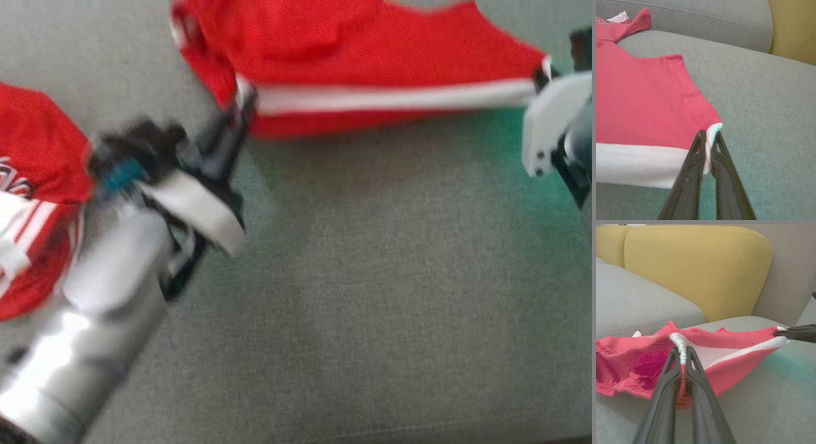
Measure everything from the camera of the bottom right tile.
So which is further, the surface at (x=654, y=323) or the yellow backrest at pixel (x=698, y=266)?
The yellow backrest at pixel (x=698, y=266).
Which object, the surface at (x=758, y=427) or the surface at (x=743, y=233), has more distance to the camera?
The surface at (x=743, y=233).
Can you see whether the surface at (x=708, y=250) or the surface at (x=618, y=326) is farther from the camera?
The surface at (x=708, y=250).
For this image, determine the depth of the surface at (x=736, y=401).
21.4 centimeters.
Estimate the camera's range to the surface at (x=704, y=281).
70.7 centimeters.
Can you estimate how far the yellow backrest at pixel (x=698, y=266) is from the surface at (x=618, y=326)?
48.6 centimeters.
